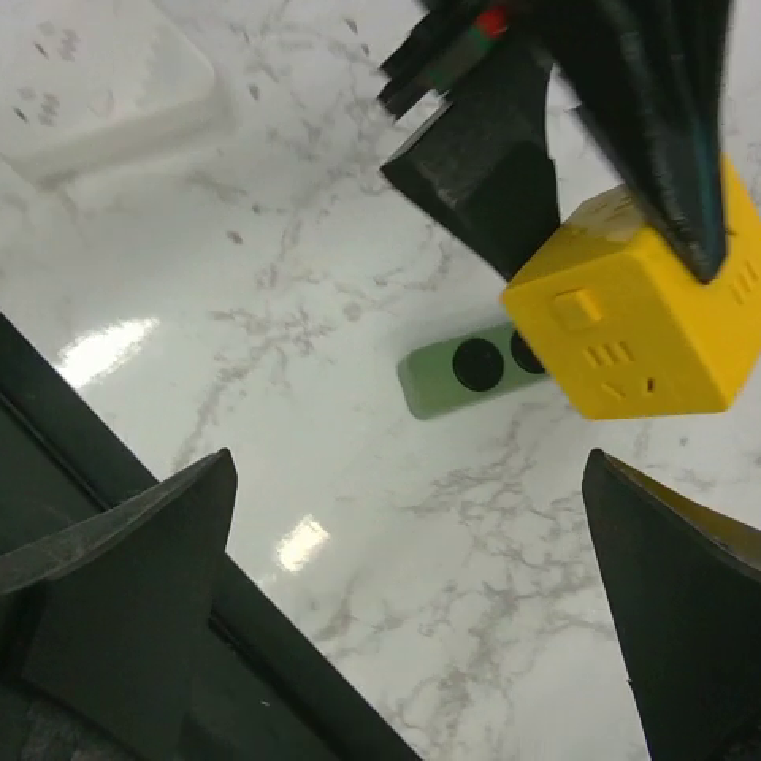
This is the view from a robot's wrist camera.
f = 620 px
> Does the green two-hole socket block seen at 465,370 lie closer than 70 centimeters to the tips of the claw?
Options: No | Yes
Yes
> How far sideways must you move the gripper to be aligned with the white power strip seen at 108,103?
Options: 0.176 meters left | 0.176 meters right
0.176 meters left
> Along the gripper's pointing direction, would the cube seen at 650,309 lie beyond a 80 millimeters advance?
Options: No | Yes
No
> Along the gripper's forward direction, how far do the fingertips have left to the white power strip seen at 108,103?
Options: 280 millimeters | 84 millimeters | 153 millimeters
280 millimeters
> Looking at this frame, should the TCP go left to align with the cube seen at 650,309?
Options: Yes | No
No
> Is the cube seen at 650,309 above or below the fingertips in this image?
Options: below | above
above
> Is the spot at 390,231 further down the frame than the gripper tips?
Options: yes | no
no
